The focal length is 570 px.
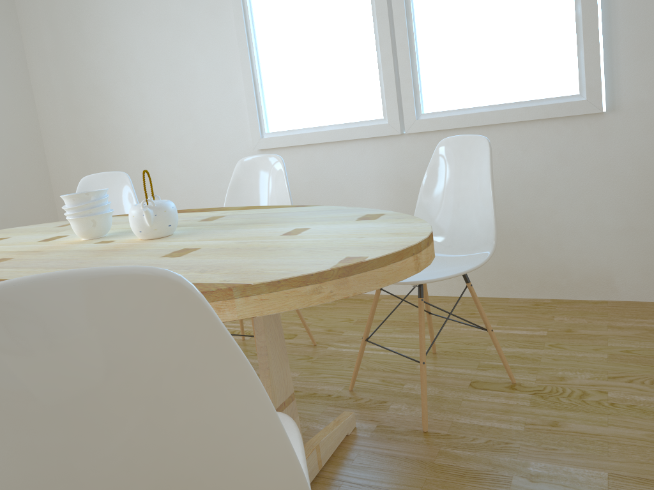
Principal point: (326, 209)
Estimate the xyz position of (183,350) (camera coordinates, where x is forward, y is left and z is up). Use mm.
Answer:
(601, 152, -150)

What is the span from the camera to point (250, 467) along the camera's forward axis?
69 cm

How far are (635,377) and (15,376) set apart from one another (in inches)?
79.5

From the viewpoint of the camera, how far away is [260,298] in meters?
1.09

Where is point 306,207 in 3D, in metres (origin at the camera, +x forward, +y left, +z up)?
(1.98, 0.07, 0.01)

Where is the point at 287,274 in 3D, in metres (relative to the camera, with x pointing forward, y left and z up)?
(1.12, 0.08, -0.13)

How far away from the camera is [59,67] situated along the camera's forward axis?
13.2 ft

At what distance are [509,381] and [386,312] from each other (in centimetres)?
94

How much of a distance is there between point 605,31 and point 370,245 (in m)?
1.89

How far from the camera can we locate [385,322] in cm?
280

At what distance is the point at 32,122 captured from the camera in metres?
4.16

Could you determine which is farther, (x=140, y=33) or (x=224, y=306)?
(x=140, y=33)

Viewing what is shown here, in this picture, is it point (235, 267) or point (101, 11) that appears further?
point (101, 11)

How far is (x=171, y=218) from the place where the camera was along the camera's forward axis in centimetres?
173

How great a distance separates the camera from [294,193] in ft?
11.0

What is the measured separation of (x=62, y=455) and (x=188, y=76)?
317 centimetres

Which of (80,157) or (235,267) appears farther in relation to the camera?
(80,157)

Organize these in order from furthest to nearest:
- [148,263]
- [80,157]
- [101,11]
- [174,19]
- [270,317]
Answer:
[80,157], [101,11], [174,19], [270,317], [148,263]

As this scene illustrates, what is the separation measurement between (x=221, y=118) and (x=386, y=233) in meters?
2.34

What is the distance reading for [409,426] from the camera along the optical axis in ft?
6.07

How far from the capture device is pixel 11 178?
157 inches

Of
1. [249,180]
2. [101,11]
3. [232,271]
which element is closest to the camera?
[232,271]

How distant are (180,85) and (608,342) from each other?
2.77 m
